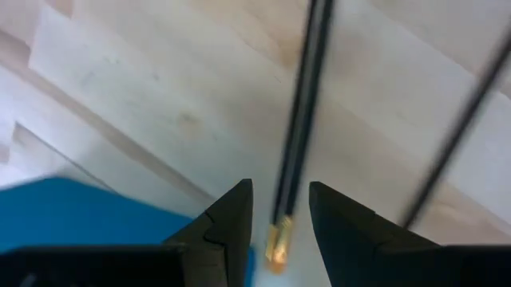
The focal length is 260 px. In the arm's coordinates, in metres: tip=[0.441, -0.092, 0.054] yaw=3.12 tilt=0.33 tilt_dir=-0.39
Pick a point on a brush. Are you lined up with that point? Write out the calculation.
Brush: pixel (299, 136)
Spot straight below the gripper: (295, 166)
Offset right in the picture ≈ 0.002 m
Offset up in the picture ≈ 0.017 m
Picture right, in the arm's axes = (cos(yaw), sin(yaw)) = (cos(3.12), sin(3.12)) = (-1.000, 0.022)
Picture up, in the arm's axes = (-sin(yaw), cos(yaw)) = (-0.022, -1.000)
Move = offset right × picture right + offset up × picture up = 0.002 × (-1.000, 0.022) + 0.017 × (-0.022, -1.000) = (-0.002, -0.017) m
Goal = tip + move = (0.441, -0.092) + (-0.002, -0.017) = (0.439, -0.109) m
Distance to move = √((-0.002)² + (-0.017)²) = 0.017 m
Lined up (within 0.02 m)? 0.017 < 0.02, so yes
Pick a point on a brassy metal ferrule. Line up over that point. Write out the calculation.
Brassy metal ferrule: pixel (276, 244)
Spot straight below the gripper: (295, 166)
Offset right in the picture ≈ -0.011 m
Offset up in the picture ≈ -0.053 m
Picture right, in the arm's axes = (cos(yaw), sin(yaw)) = (cos(3.12), sin(3.12)) = (-1.000, 0.022)
Picture up, in the arm's axes = (-sin(yaw), cos(yaw)) = (-0.022, -1.000)
Move = offset right × picture right + offset up × picture up = -0.011 × (-1.000, 0.022) + (-0.053) × (-0.022, -1.000) = (0.012, 0.053) m
Goal = tip + move = (0.441, -0.092) + (0.012, 0.053) = (0.453, -0.039) m
Distance to move = √(0.012² + 0.053²) = 0.054 m
Lined up already (within 0.02 m)? 0.054 ≥ 0.02, so no
